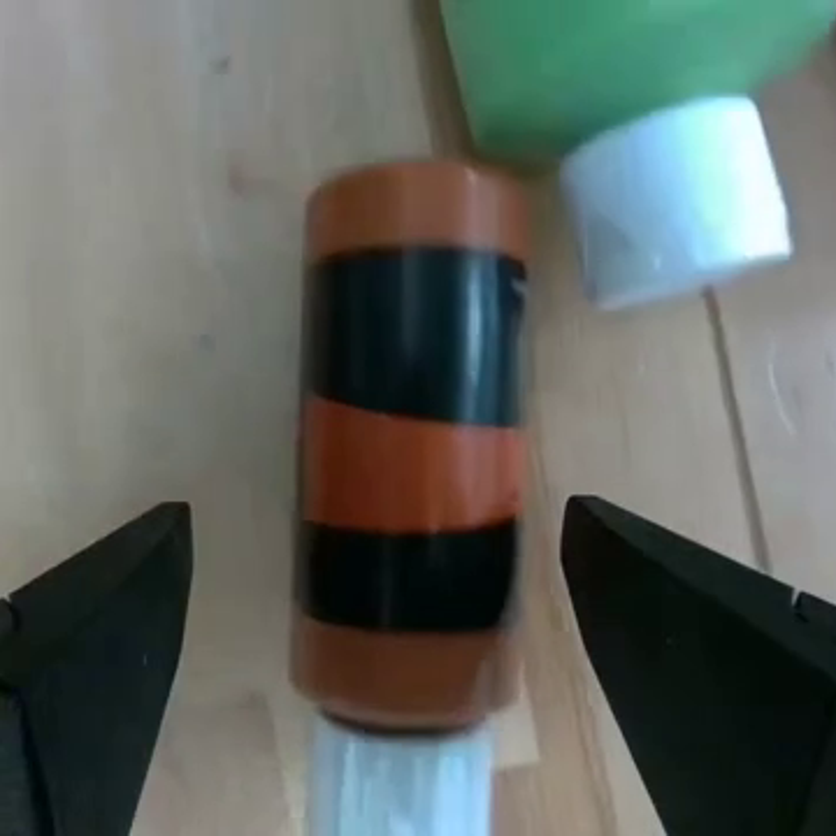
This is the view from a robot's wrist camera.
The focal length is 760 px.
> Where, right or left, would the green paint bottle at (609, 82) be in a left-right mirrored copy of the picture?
left
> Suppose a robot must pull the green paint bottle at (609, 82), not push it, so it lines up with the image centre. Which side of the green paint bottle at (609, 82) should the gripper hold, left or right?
left
